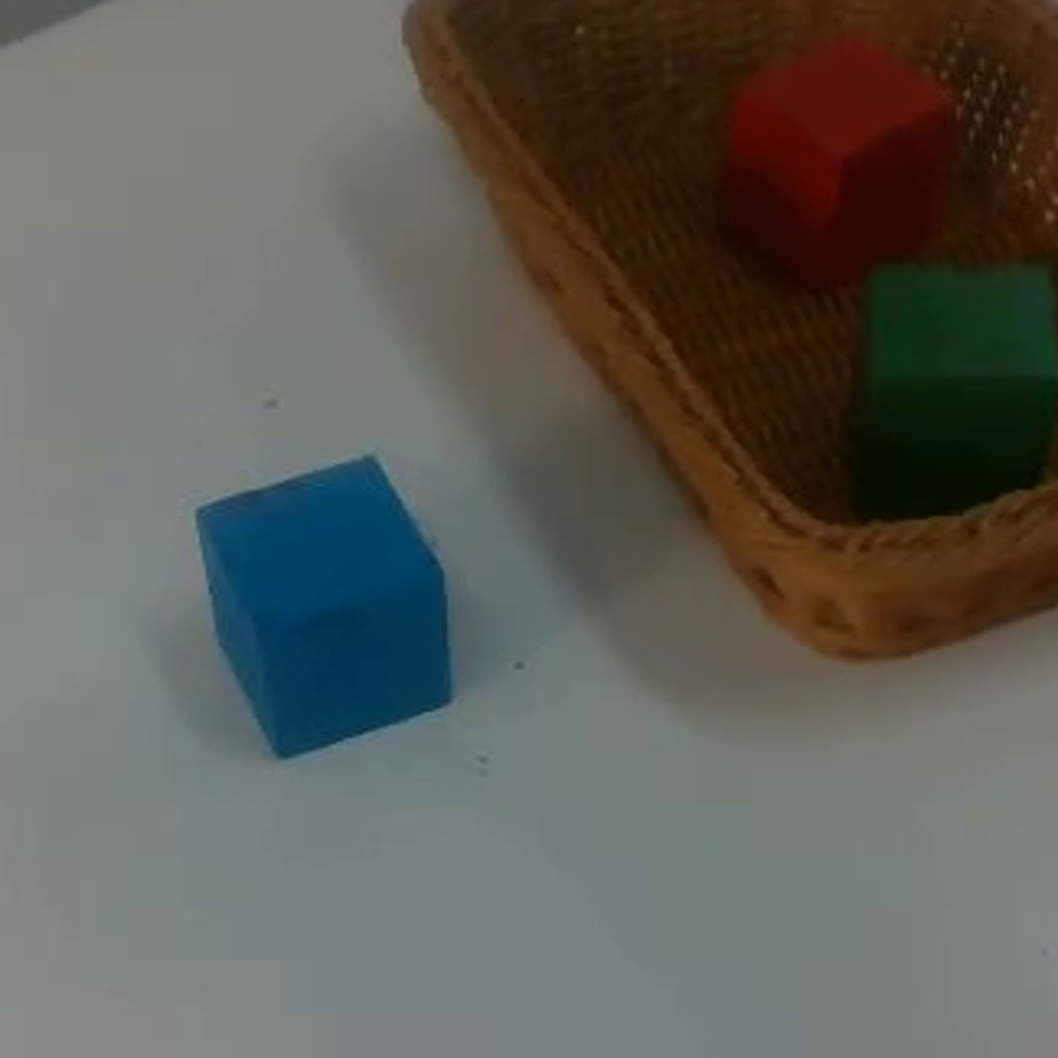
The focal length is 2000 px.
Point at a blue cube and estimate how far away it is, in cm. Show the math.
Position in the image: (331, 602)
Endpoints: (289, 481), (371, 729)
Span in the image = sqrt((371 - 289)^2 + (729 - 481)^2) = 261 px
True span: about 6.7 cm
Depth = focal length * true span / span in the image = 2000 * 6.7 / 261 = 51.3 cm
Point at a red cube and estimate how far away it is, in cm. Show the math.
Position in the image: (844, 132)
Endpoints: (831, 284), (851, 40)
Span in the image = sqrt((851 - 831)^2 + (284 - 40)^2) = 245 px
True span: about 7.4 cm
Depth = focal length * true span / span in the image = 2000 * 7.4 / 245 = 60.4 cm
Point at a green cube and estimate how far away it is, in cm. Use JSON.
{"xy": [961, 393], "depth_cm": 52.2}
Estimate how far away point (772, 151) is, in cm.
60.5
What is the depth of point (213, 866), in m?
0.499
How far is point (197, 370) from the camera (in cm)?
62.5
